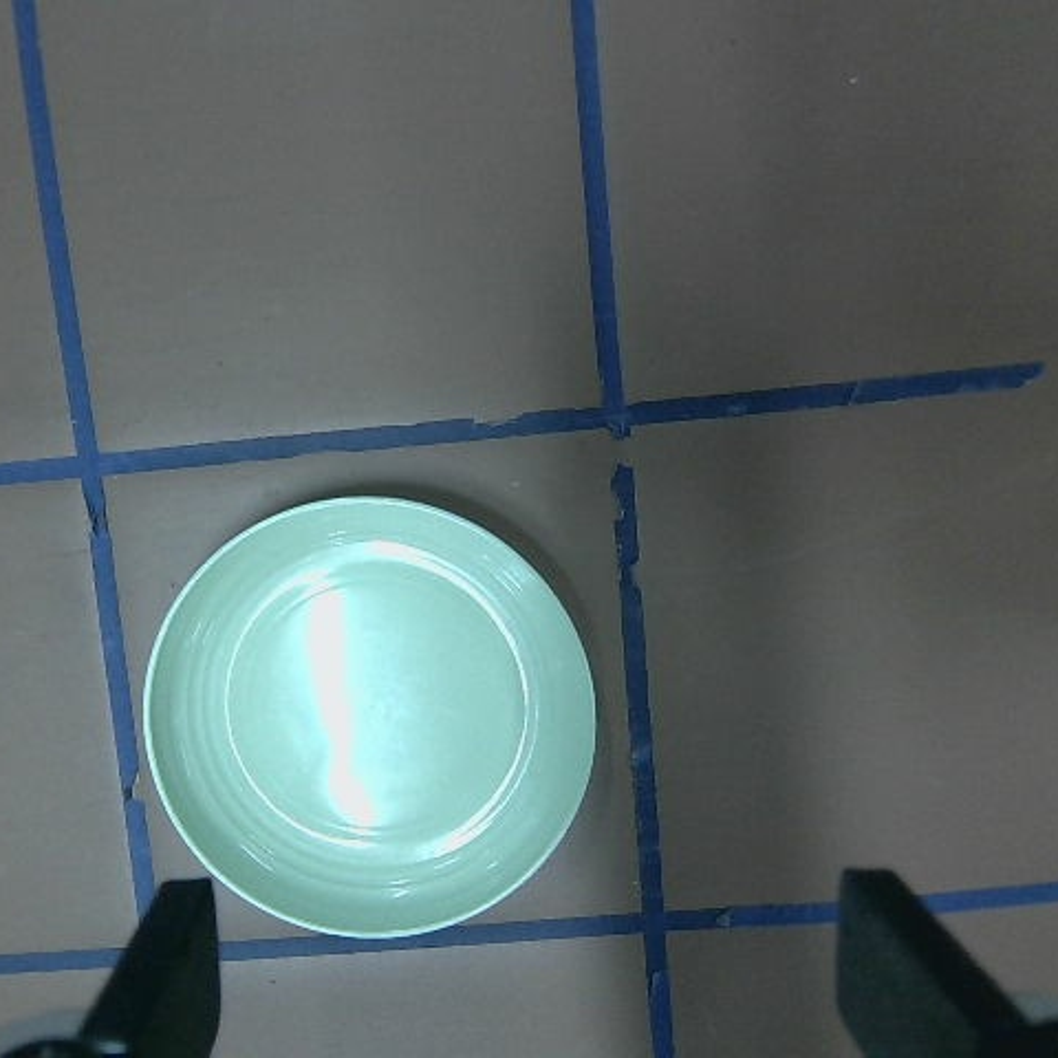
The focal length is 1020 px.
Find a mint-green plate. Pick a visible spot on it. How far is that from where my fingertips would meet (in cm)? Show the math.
Where the fingertips would meet: at (519, 898), depth ≈ 16.0 cm
Mint-green plate: at (369, 717), depth ≈ 48.1 cm
Forward = object depth - fingertip depth = 48.1 - 16.0 = 32.1 cm
Right of the fingertips ≈ -4.7 cm
Down from the fingertips ≈ 3.1 cm
Total distance = √(forward² + right² + down²) = √(32.1² + (-4.7)² + 3.1²) = 32.6 cm
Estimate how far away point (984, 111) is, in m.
0.440
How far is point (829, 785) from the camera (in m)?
0.480
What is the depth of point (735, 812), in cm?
48.3
